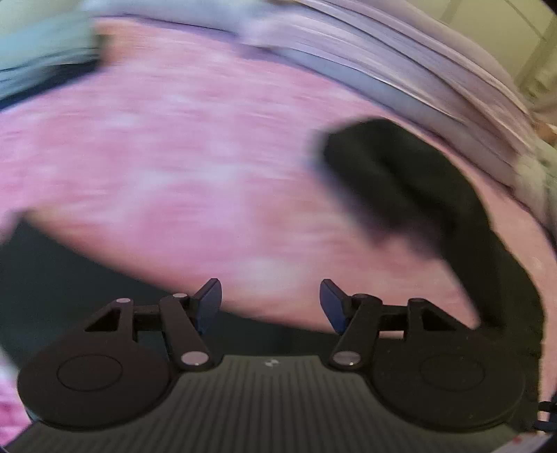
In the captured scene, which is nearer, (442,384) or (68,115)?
(442,384)

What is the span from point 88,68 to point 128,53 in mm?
109

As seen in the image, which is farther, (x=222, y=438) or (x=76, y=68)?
(x=76, y=68)

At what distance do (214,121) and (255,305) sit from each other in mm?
245

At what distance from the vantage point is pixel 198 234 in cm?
23.7

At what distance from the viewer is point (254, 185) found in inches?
11.29

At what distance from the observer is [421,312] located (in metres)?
0.08

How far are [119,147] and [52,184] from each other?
96 mm

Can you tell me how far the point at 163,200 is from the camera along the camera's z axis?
0.805ft

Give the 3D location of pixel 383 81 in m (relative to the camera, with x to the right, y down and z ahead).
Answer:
(0.231, -0.301, 0.444)

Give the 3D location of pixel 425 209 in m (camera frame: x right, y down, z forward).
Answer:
(0.207, -0.024, 0.308)

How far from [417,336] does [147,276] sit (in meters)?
0.20

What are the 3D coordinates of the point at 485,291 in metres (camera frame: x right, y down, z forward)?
(0.316, 0.094, 0.281)

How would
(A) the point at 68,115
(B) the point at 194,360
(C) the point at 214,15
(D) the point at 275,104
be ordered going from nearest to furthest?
(B) the point at 194,360 < (A) the point at 68,115 < (D) the point at 275,104 < (C) the point at 214,15

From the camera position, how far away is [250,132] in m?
0.33

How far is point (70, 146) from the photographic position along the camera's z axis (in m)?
0.24

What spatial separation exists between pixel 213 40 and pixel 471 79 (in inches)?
22.69

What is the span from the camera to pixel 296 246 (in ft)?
0.85

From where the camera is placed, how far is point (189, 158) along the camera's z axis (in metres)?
0.28

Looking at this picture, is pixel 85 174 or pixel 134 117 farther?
pixel 134 117

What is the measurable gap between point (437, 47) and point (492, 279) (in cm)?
44.9

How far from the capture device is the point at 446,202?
284 mm

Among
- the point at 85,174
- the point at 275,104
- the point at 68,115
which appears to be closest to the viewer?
the point at 85,174
